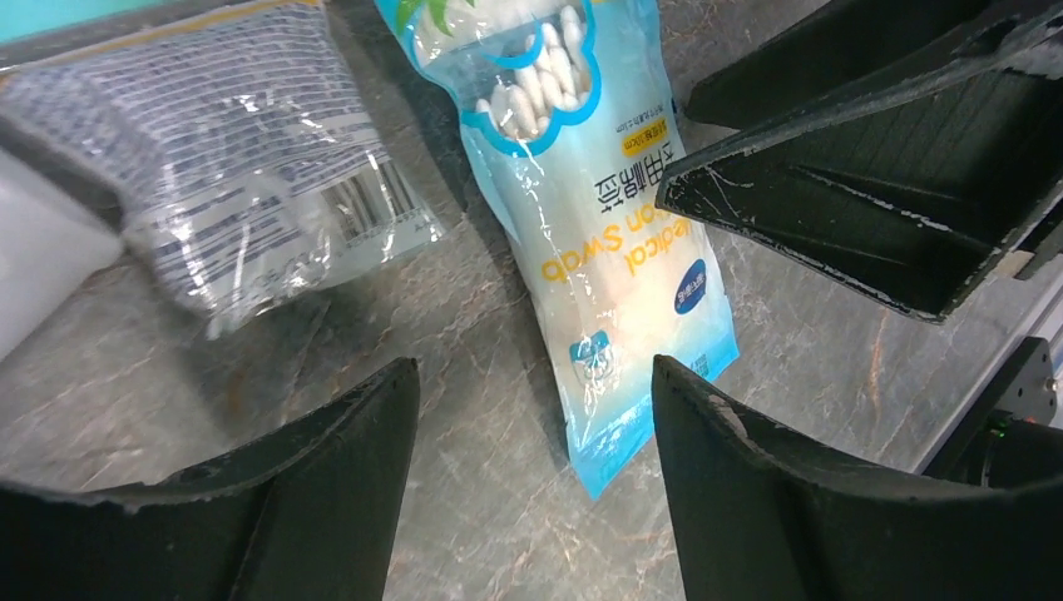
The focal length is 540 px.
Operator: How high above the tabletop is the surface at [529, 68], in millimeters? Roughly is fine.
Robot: Approximately 20 millimeters
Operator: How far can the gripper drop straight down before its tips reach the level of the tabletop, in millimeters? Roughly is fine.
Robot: Approximately 27 millimeters
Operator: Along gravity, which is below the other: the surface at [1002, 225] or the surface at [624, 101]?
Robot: The surface at [624, 101]
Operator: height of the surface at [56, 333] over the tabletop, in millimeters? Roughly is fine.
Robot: Approximately 0 millimeters
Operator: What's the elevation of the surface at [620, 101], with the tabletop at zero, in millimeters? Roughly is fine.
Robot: Approximately 19 millimeters
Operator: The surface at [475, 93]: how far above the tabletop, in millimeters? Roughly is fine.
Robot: Approximately 19 millimeters
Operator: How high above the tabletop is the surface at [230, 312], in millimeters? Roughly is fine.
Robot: Approximately 23 millimeters
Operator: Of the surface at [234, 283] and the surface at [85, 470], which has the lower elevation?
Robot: The surface at [85, 470]
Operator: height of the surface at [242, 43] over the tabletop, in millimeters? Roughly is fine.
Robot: Approximately 17 millimeters
